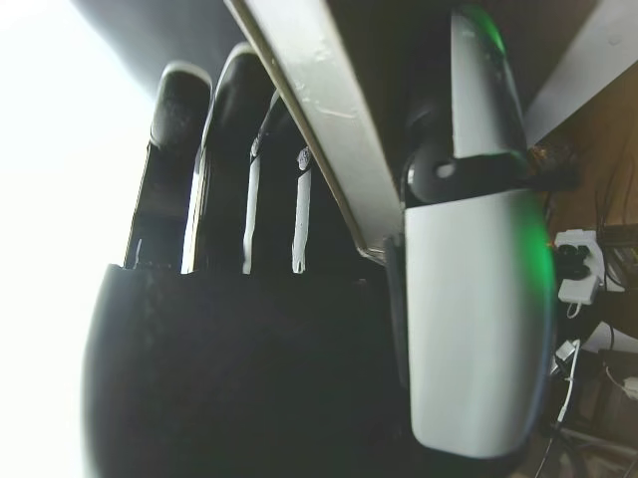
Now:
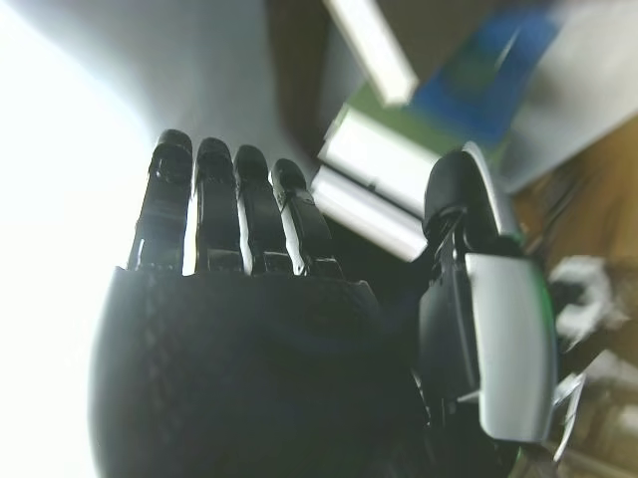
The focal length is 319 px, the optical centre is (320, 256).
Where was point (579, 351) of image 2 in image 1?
[579, 319]
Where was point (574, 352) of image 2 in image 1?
[573, 324]
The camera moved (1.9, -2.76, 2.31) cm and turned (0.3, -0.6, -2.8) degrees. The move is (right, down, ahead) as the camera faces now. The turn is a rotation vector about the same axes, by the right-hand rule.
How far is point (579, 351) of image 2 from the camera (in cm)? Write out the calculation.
Same point in image 1: (579, 319)
Lens distortion: too large to triangulate
Depth by eye: about 80.6 cm
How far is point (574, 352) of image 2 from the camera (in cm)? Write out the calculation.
Same point in image 1: (573, 324)
Lens distortion: too large to triangulate
Depth by eye: about 81.8 cm
